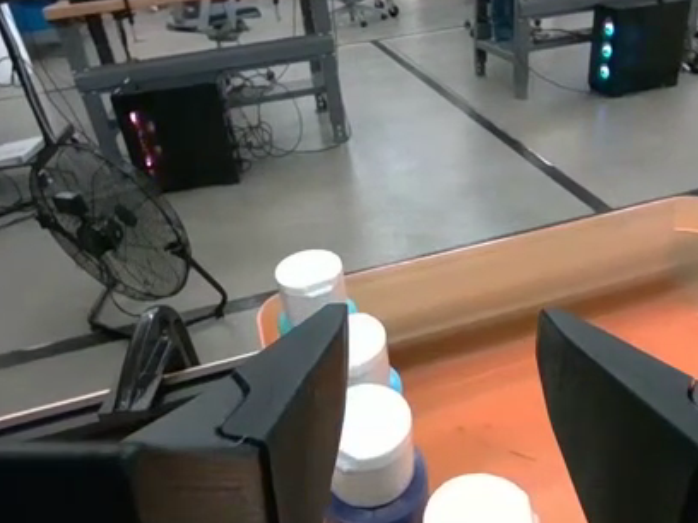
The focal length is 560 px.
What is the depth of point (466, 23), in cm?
510.9
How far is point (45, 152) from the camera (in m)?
1.600
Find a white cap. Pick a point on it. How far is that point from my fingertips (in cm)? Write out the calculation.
Where the fingertips would meet: pixel (441, 339), depth ≈ 11.0 cm
White cap: pixel (479, 511), depth ≈ 12.9 cm
Forward = object depth - fingertip depth = 12.9 - 11.0 = 1.9 cm
Right of the fingertips ≈ 1.1 cm
Down from the fingertips ≈ 4.4 cm
Total distance = √(forward² + right² + down²) = √(1.9² + 1.1² + 4.4²) = 4.9 cm
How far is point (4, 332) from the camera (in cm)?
178.6
